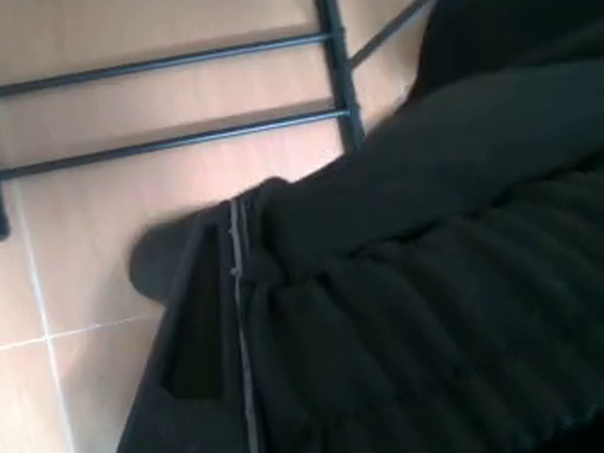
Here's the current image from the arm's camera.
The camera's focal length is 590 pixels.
The distance between the camera and the point at 185,169 comes out to 1.20 m.
Between the point at 294,160 and the point at 19,448, the one that lies farther from the camera is the point at 294,160.
From the lens, the point at 64,22 is about 1.16 m away.
The vector from the point at 100,158 to the point at 323,113 has a length of 0.47 m.
